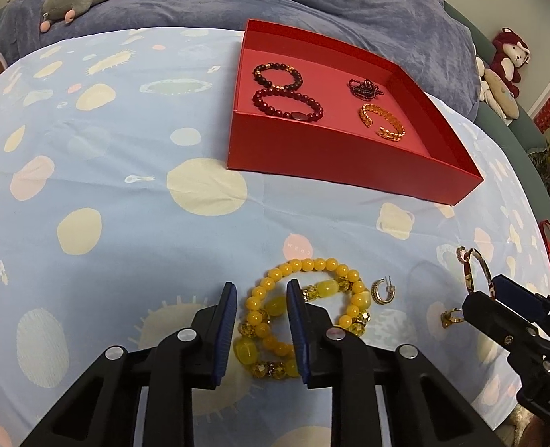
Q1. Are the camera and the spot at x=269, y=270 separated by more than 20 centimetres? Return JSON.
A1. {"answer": false}

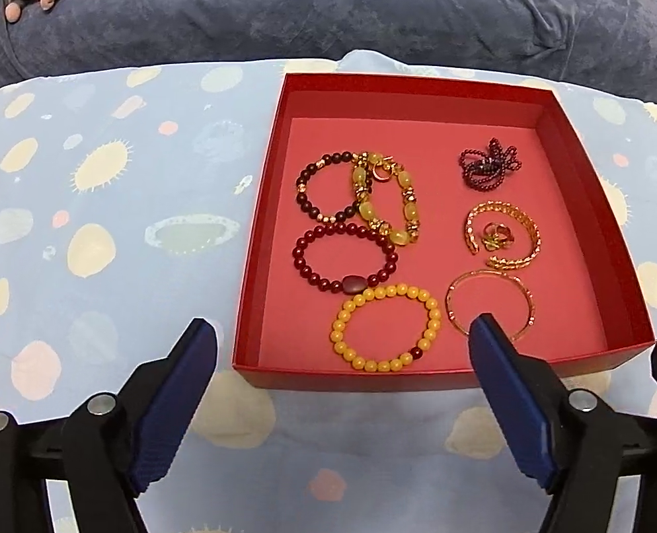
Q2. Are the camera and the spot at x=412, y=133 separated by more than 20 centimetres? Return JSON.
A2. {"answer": true}

